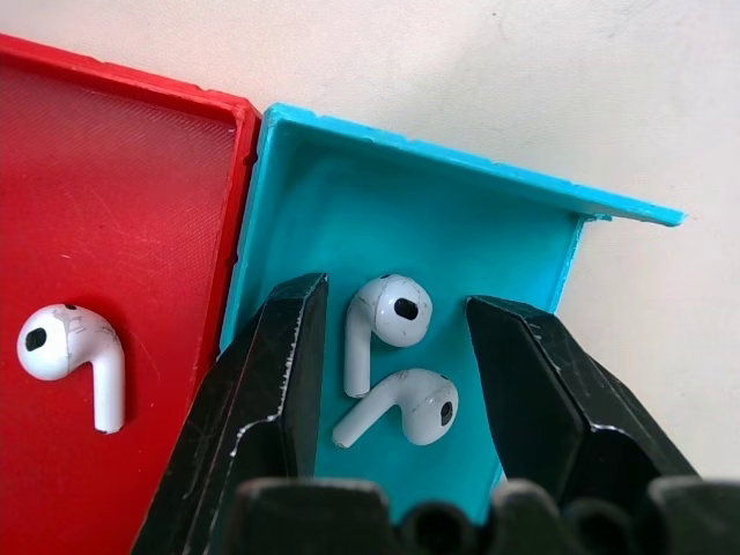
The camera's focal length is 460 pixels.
**What is the depth value of the point at (453, 397)?**
3.9 inches

**What is the depth value of the point at (140, 49)?**
3.6 inches

**What is the depth value of the point at (204, 396)?**
2.6 inches

**What is the depth value of the point at (89, 265)?**
3.8 inches

**What is the depth value of the point at (601, 152)?**
4.1 inches

